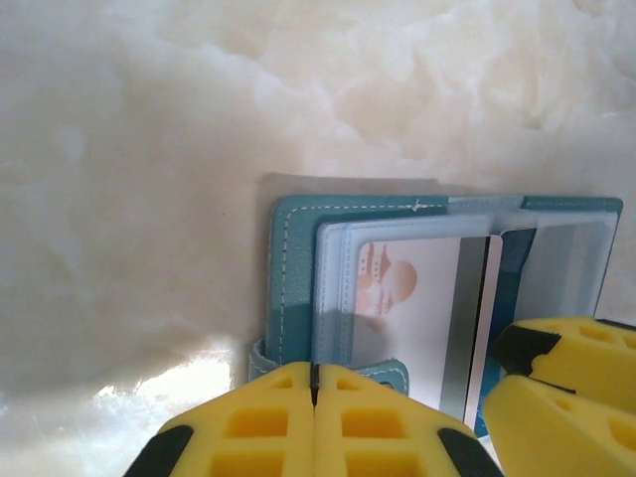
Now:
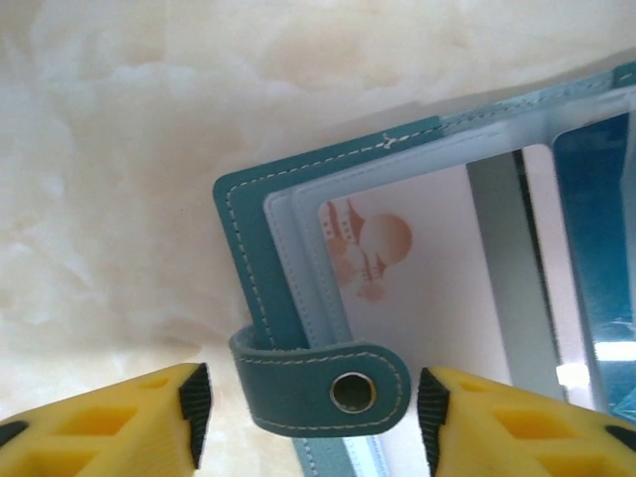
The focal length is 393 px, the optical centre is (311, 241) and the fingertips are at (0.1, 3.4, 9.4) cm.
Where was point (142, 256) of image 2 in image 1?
[160, 254]
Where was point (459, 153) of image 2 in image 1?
[458, 228]
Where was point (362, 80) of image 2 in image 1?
[402, 149]
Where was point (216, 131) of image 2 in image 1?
[283, 148]
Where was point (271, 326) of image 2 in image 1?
[284, 345]
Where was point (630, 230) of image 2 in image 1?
[518, 304]
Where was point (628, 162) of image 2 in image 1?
[528, 259]
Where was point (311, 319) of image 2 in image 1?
[324, 341]
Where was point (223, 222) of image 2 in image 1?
[273, 238]
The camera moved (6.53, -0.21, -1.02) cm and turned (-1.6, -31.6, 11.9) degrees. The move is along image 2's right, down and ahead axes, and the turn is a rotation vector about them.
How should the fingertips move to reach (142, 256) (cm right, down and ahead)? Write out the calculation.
Same point in image 1: (160, 254)
Lens distortion: small
Without the rotation = (160, 254) rotated by (1.6, 31.6, -11.9) degrees = (387, 250)
Parallax in x = 387 - 142 = 245 px
Pixels from centre = 387 - 311 = 76 px
Depth = (focal length × move right - pixels from centre × move ahead) / parallax = (393 × 6.53 - 76 × (-1.02)) / 245 = (2566.29 - (-77.52)) / 245 = 2643.81 / 245 = 10.8 cm
Right of the camera = (x - centre x) × depth / focal length = (142 - 311) × 10.8 / 393 = -4.6 cm
Down from the camera = (y - centre y) × depth / focal length = (256 - 241) × 10.8 / 393 = 0.4 cm
From the fingertips = (right, down, depth) - fingertips = (-4.6, 0.4, 10.8) - (0.1, 3.4, 9.4) = (-4.7, -3.0, 1.4) cm
Is that point where the fingertips would close? no
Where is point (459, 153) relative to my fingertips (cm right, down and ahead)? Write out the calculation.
Same point in image 1: (458, 228)
Lens distortion: small
Without the rotation = (458, 228) rotated by (1.6, 31.6, -11.9) degrees = (802, 131)
Parallax in x = 802 - 459 = 343 px
Pixels from centre = 802 - 311 = 491 px
Depth = (focal length × move right - pixels from centre × move ahead) / parallax = (393 × 6.53 - 491 × (-1.02)) / 343 = (2566.29 - (-500.82)) / 343 = 3067.11 / 343 = 8.9 cm
Right of the camera = (x - centre x) × depth / focal length = (459 - 311) × 8.9 / 393 = 3.4 cm
Down from the camera = (y - centre y) × depth / focal length = (153 - 241) × 8.9 / 393 = -2.0 cm
From the fingertips = (right, down, depth) - fingertips = (3.4, -2.0, 8.9) - (0.1, 3.4, 9.4) = (3.3, -5.4, -0.5) cm
Is that point where the fingertips would close? no
